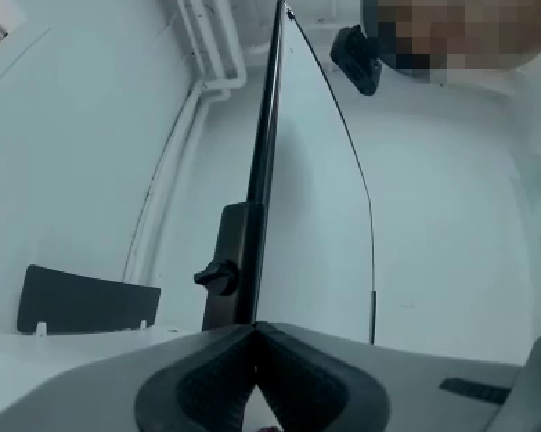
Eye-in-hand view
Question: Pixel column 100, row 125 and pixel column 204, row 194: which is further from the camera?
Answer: pixel column 204, row 194

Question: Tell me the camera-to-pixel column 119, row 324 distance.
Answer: 2.8 feet

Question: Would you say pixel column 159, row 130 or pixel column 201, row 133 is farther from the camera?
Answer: pixel column 201, row 133

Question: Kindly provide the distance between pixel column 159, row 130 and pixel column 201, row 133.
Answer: 1.6 feet

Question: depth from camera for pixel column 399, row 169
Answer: 5.5 feet

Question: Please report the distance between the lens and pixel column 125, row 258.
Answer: 3.4 feet

